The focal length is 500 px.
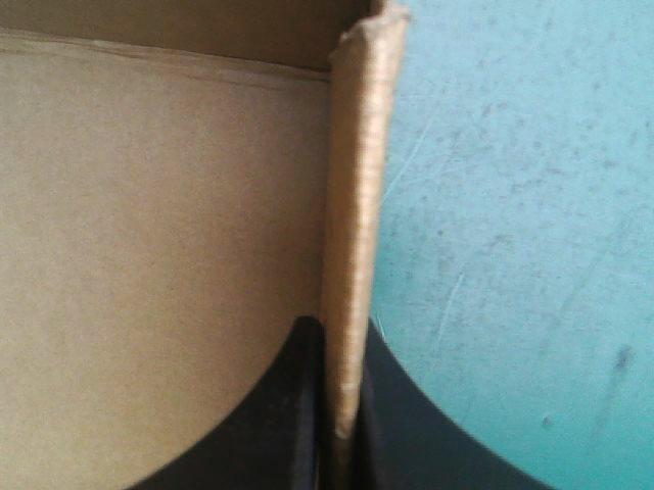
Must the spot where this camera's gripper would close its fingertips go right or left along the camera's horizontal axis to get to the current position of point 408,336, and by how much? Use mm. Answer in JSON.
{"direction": "right", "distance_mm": 30}

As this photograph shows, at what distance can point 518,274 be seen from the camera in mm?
188

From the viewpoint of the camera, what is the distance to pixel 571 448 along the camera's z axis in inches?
7.81

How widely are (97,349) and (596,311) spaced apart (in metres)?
0.18

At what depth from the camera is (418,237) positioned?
0.18 metres

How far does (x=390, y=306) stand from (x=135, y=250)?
0.308 feet

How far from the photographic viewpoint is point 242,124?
0.17 metres

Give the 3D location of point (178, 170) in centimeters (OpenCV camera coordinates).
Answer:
(-5.0, -1.7, 17.2)

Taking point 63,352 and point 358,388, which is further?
point 63,352

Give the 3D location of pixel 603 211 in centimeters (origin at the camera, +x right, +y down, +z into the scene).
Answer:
(10.1, -0.3, 18.5)

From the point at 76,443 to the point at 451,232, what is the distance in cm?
16.0

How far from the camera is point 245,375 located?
18.7 centimetres

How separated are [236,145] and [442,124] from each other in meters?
0.07

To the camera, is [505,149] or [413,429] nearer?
[413,429]

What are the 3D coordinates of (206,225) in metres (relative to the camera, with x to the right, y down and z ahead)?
(-0.041, 0.001, 0.176)

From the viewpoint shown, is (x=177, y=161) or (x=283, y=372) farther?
(x=177, y=161)

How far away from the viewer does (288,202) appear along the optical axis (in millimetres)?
174

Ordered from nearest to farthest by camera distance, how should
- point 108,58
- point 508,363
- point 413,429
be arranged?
point 413,429 → point 108,58 → point 508,363

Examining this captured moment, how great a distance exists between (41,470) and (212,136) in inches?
5.59

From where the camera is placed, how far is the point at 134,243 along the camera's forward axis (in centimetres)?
17.7

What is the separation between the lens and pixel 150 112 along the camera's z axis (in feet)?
0.55

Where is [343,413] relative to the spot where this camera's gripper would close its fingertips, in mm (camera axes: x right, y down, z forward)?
(2, 2, -32)

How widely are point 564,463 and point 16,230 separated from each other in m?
0.22

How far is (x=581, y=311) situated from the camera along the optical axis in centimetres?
19.1

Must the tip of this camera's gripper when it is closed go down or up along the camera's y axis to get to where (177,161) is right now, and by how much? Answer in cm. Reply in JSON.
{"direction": "up", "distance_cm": 5.2}

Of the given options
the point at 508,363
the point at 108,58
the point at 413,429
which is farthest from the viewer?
the point at 508,363

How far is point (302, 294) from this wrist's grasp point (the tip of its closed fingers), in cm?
6.0
